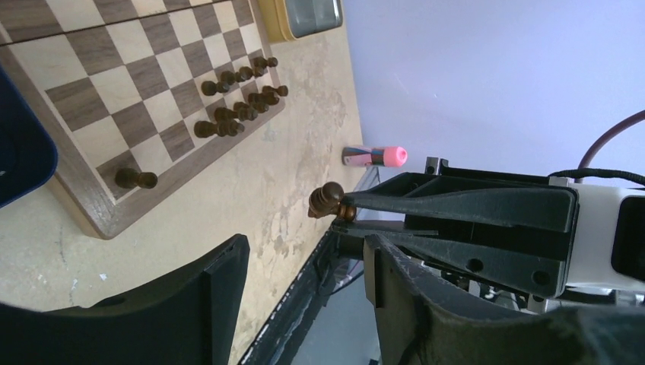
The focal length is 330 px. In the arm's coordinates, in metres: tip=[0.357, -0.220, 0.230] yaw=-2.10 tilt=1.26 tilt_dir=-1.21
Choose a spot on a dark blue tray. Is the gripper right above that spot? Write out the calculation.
Dark blue tray: pixel (27, 148)
Where the gripper would land: (66, 218)
Error right in the picture ≈ -0.032 m
Error up in the picture ≈ 0.049 m
Picture right, in the arm's axes = (cos(yaw), sin(yaw)) = (cos(-2.10), sin(-2.10)) = (-0.505, -0.863)
Picture up, in the arm's axes = (-sin(yaw), cos(yaw)) = (0.863, -0.505)
Move = error right * picture right + error up * picture up = -0.032 * (-0.505, -0.863) + 0.049 * (0.863, -0.505) = (0.058, 0.003) m
Target = tip + move = (0.357, -0.220) + (0.058, 0.003) = (0.415, -0.217) m
Length of the move = sqrt(0.058^2 + 0.003^2) = 0.058 m
Lined up (within 0.02 m)? 0.058 >= 0.02, so no
